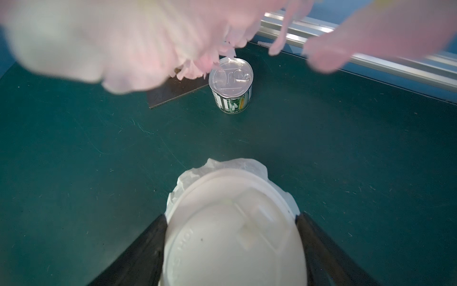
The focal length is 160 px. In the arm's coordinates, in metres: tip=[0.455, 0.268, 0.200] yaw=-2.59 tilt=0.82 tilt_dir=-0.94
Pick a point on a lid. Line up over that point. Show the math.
Lid: at (234, 240)
Going straight down, the gripper lands at: (229, 228)
Offset right in the image ≈ 0.004 m
Offset up in the image ≈ -0.003 m
Image right, in the arm's axes = (cos(yaw), sin(yaw)) = (cos(-2.59), sin(-2.59)) = (-0.852, -0.524)
Image up, in the arm's axes = (-sin(yaw), cos(yaw)) = (0.524, -0.852)
Move = offset right × image right + offset up × image up = 0.004 × (-0.852, -0.524) + (-0.003) × (0.524, -0.852) = (-0.005, 0.000) m
Goal = tip + move = (0.455, 0.268) + (-0.005, 0.000) = (0.450, 0.268) m
Distance to move = √((-0.005)² + 0.000²) = 0.005 m
Lined up to begin with (within 0.02 m)? 0.005 < 0.02, so yes
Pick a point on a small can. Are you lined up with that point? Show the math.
Small can: at (230, 79)
Going straight down, the gripper lands at: (229, 228)
Offset right in the image ≈ -0.008 m
Offset up in the image ≈ 0.200 m
Image right, in the arm's axes = (cos(yaw), sin(yaw)) = (cos(-2.59), sin(-2.59)) = (-0.852, -0.524)
Image up, in the arm's axes = (-sin(yaw), cos(yaw)) = (0.524, -0.852)
Move = offset right × image right + offset up × image up = -0.008 × (-0.852, -0.524) + 0.200 × (0.524, -0.852) = (0.112, -0.166) m
Goal = tip + move = (0.455, 0.268) + (0.112, -0.166) = (0.567, 0.102) m
Distance to move = √(0.112² + (-0.166)²) = 0.200 m
Lined up (within 0.02 m)? 0.200 ≥ 0.02, so no
